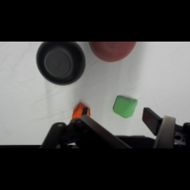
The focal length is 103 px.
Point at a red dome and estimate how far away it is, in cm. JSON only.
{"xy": [112, 50], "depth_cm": 35.7}
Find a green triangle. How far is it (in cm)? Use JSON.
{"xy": [124, 106], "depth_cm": 42.9}
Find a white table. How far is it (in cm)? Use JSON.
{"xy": [170, 76], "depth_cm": 44.1}
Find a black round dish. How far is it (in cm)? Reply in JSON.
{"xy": [61, 63], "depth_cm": 32.8}
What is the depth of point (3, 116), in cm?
44.3
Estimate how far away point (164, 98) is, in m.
0.48
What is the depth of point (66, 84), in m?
0.39
